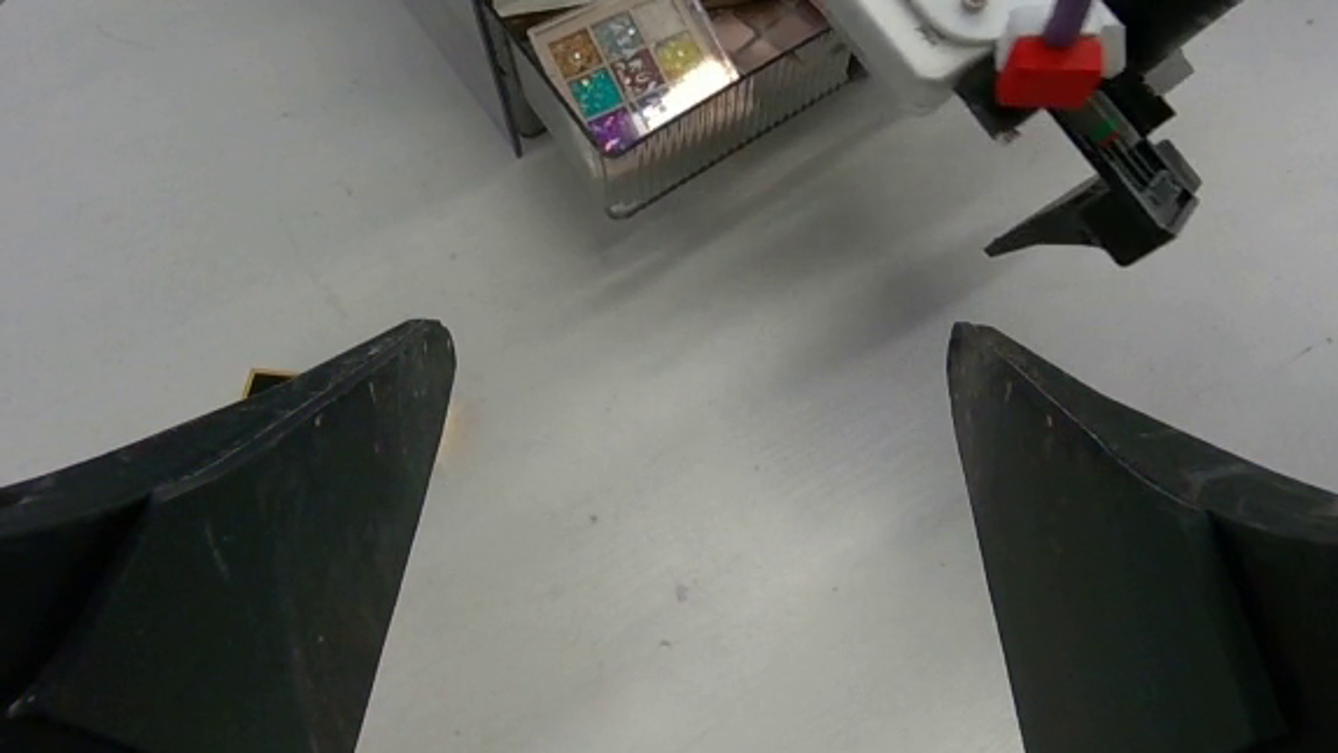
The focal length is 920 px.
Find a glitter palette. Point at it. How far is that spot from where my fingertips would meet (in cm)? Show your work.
Where the fingertips would meet: at (695, 345), depth ≈ 14.9 cm
Glitter palette: at (635, 59), depth ≈ 38.0 cm
Ahead = object depth − fingertip depth = 38.0 − 14.9 = 23.1 cm
Right of the fingertips ≈ -3.3 cm
Down from the fingertips ≈ -9.2 cm
Straight-line distance = √(ahead² + right² + down²) = √(23.1² + (-3.3)² + (-9.2)²) = 25.1 cm
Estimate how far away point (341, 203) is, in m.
0.432
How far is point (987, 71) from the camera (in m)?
0.206
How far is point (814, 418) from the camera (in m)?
0.389
